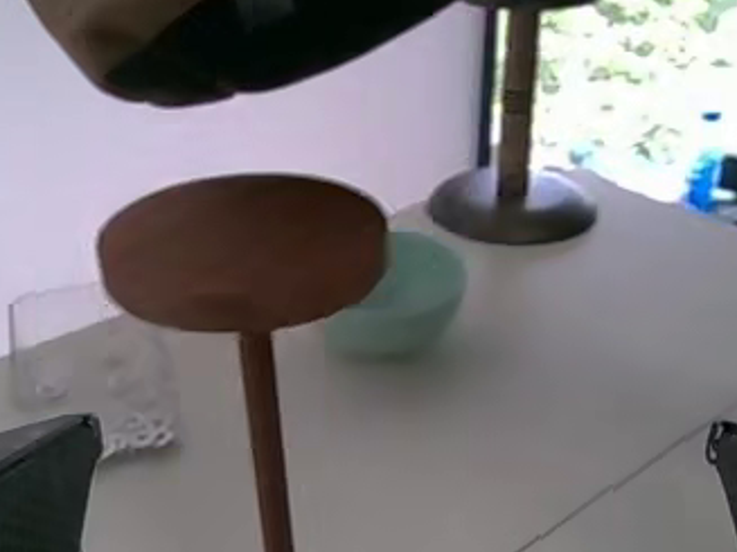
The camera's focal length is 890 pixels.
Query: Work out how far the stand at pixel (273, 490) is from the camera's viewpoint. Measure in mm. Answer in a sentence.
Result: The range from the camera to the stand at pixel (273, 490) is 326 millimetres.
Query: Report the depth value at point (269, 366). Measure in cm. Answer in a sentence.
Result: From the viewpoint of this photo, point (269, 366) is 30.8 centimetres away.
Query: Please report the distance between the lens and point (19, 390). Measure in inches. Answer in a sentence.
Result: The camera sees point (19, 390) at a depth of 23.5 inches.
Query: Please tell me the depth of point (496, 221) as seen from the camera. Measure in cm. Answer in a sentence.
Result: The distance between the lens and point (496, 221) is 83.3 centimetres.
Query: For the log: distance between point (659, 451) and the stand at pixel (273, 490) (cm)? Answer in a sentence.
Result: The Euclidean distance from point (659, 451) to the stand at pixel (273, 490) measures 32.1 centimetres.
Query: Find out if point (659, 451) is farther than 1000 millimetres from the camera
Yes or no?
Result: No.
